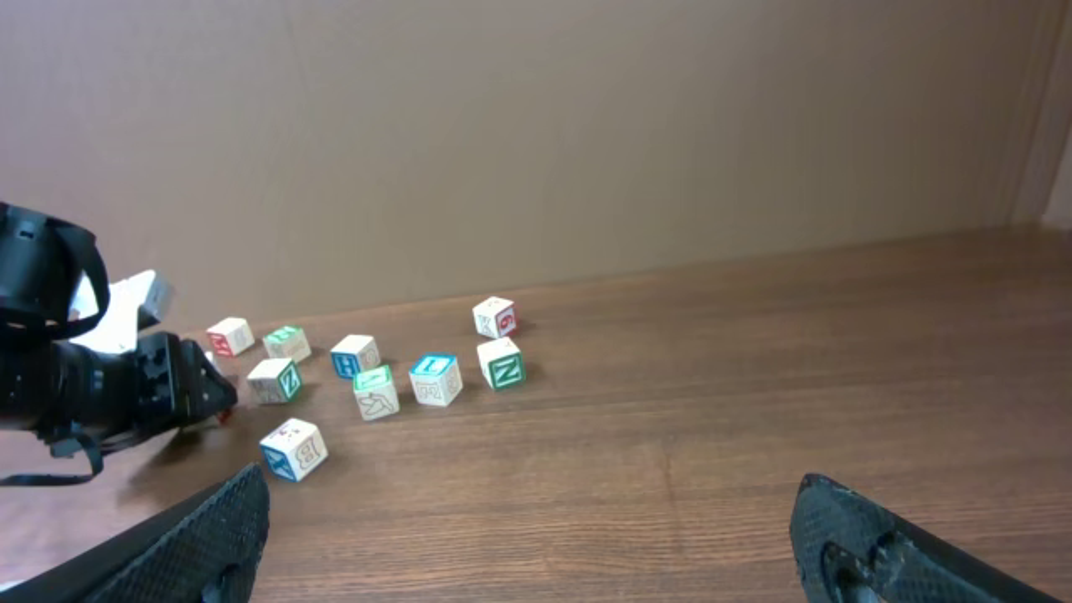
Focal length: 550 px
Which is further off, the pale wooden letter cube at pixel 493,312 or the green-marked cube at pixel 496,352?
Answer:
The pale wooden letter cube.
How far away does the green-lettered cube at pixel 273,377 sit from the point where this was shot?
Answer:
47.2 cm.
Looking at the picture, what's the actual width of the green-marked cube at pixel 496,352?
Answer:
3.5 cm.
